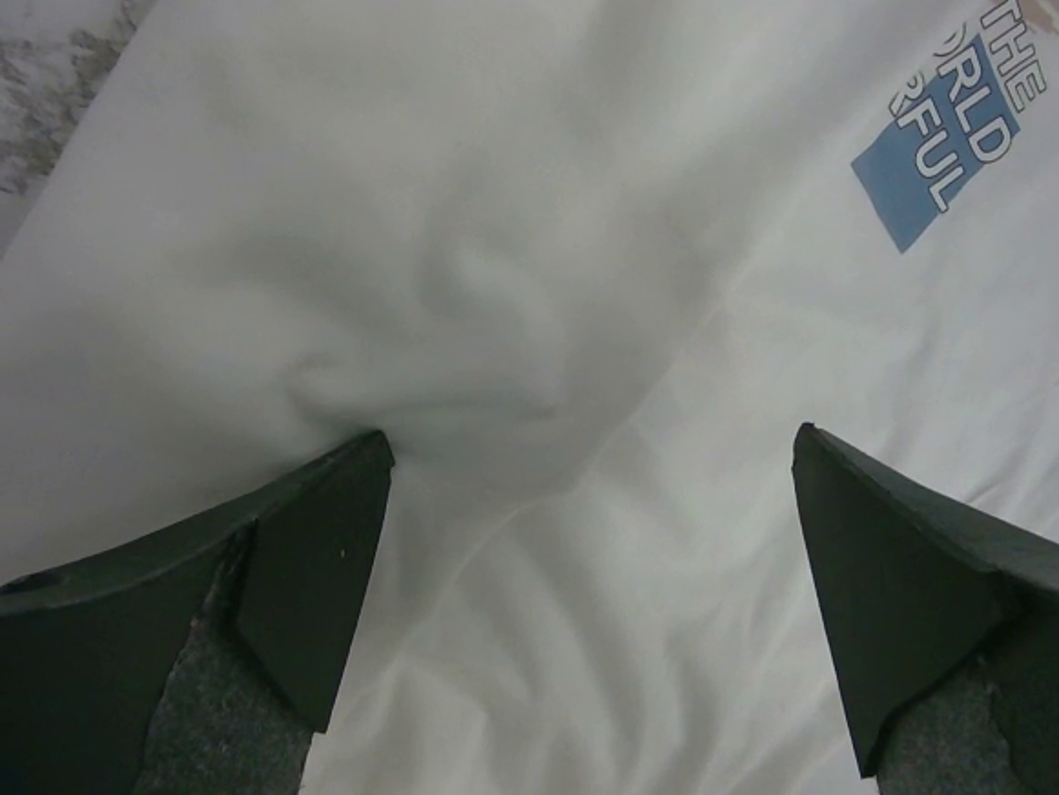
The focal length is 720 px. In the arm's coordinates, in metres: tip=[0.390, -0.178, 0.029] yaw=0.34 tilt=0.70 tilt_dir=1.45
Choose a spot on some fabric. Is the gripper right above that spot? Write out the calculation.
Fabric: pixel (513, 197)
Where the gripper would land: (558, 420)
Gap right in the picture ~ -0.010 m
Gap up in the picture ~ 0.051 m
Picture right, in the arm's axes = (cos(yaw), sin(yaw)) = (cos(0.34), sin(0.34)) = (0.943, 0.333)
Picture up, in the arm's axes = (-sin(yaw), cos(yaw)) = (-0.333, 0.943)
Move = gap right * picture right + gap up * picture up = -0.010 * (0.943, 0.333) + 0.051 * (-0.333, 0.943) = (-0.026, 0.045) m
New position = tip + move = (0.390, -0.178) + (-0.026, 0.045) = (0.364, -0.133) m
Distance to move = sqrt((-0.026)**2 + 0.045**2) = 0.052 m
Lined up (within 0.02 m)? 0.052 >= 0.02, so no
